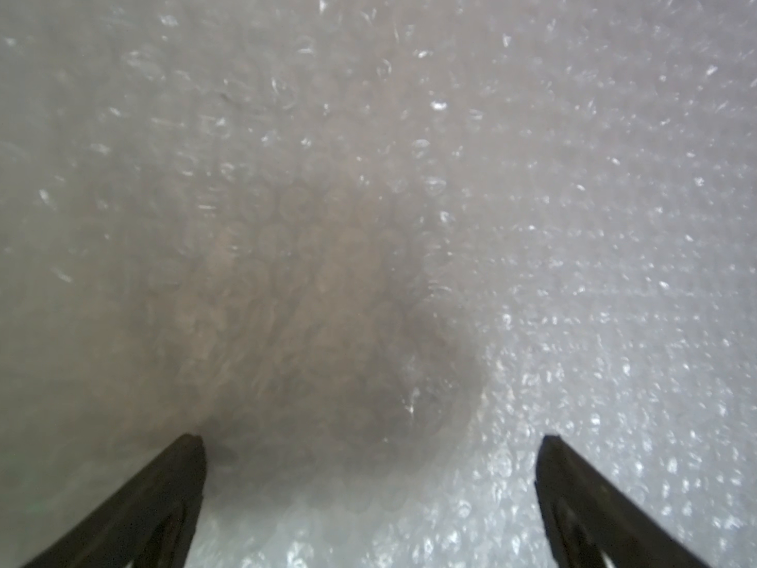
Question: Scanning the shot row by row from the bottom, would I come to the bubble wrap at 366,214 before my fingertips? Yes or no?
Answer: no

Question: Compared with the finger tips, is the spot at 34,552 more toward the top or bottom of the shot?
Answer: bottom

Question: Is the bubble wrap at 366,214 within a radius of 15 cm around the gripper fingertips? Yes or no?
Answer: yes

